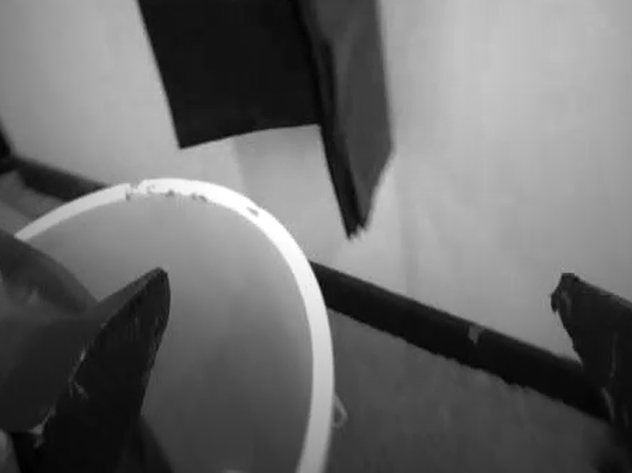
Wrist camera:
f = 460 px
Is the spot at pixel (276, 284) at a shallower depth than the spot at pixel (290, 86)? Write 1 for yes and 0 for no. 1
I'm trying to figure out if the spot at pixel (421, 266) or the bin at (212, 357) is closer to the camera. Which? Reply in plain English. Of the spot at pixel (421, 266) and the bin at (212, 357), the one in front from the camera's view is the bin at (212, 357).
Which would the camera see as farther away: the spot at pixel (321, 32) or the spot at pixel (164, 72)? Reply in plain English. When the spot at pixel (321, 32) and the spot at pixel (164, 72) are compared by camera distance, the farther is the spot at pixel (164, 72).
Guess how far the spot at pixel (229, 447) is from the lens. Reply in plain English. The image puts the spot at pixel (229, 447) at a depth of 41.9 cm.
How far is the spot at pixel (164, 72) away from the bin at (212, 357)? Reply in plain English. The bin at (212, 357) lies at a distance from the spot at pixel (164, 72) of about 20.3 cm.
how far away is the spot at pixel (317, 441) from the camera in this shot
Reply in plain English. Relative to the camera, the spot at pixel (317, 441) sits at a depth of 20.0 cm.
